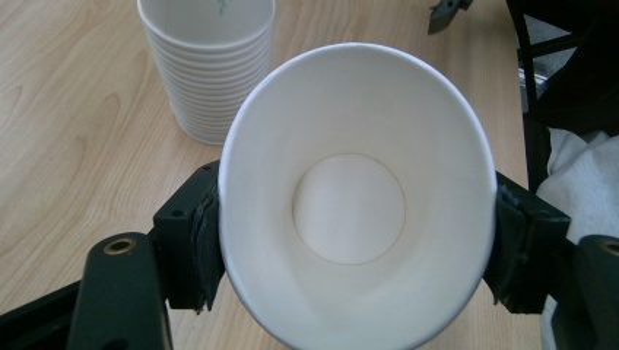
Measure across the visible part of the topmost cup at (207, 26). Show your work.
Real size ≈ 5.9 cm
Endpoints: (149, 26), (267, 26)
Size in the image = 267 - 149 = 118 px
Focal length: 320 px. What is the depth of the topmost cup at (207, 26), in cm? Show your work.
Distance from the camera = focal length · real size / size in the image = 320 · 5.9 / 118 = 16.0 cm
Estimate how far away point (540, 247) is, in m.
0.07
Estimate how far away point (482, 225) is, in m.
0.08
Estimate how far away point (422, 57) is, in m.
0.33
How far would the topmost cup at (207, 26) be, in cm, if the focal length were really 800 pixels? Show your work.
Distance from the camera = focal length · real size / size in the image = 800 · 5.9 / 118 = 40.0 cm
